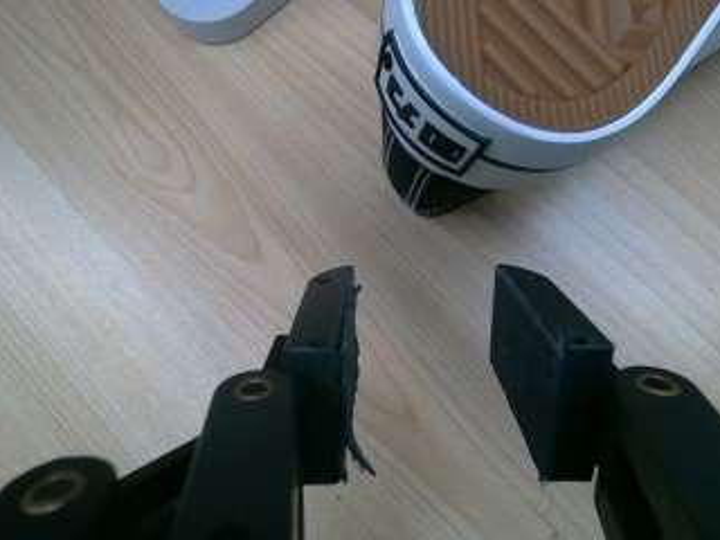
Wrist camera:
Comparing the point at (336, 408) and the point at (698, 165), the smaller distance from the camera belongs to the point at (336, 408).
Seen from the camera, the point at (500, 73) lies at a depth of 10.4 cm.
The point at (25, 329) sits 17.7 cm from the camera.
